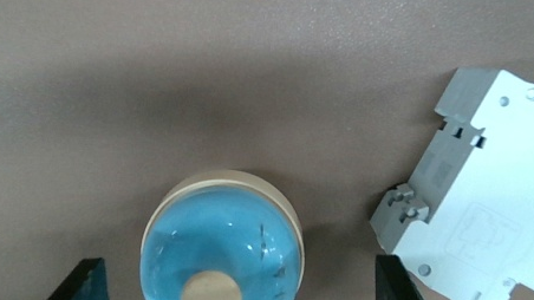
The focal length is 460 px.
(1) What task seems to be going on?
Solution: A gripper seems to be reaching toward the round object to pick it up.
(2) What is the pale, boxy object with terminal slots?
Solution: A circuit breaker
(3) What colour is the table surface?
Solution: The surface is greyish brown.
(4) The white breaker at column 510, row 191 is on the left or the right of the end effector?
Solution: right
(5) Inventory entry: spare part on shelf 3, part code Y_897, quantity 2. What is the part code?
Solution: Y_897
